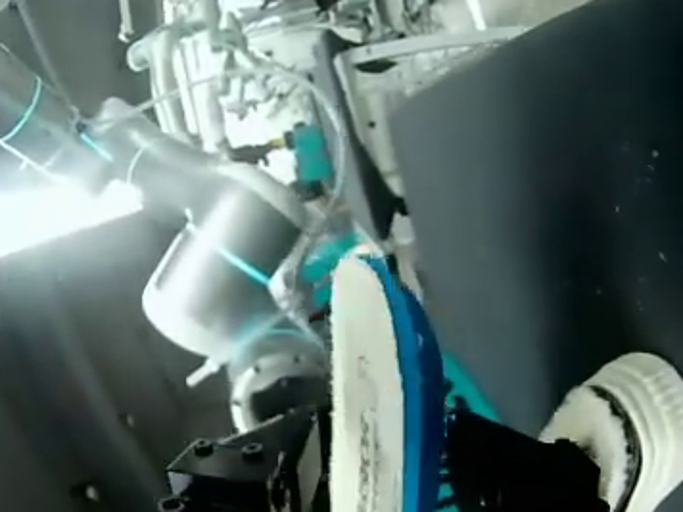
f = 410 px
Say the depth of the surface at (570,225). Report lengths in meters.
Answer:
Around 0.214 meters
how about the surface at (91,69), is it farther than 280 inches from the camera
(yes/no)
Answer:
No
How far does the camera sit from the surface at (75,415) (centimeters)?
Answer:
Around 238.5 centimeters
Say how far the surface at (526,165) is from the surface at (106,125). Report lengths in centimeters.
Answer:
Around 49.5 centimeters
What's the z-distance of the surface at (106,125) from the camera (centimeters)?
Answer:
Around 45.3 centimeters
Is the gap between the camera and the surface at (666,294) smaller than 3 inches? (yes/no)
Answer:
No
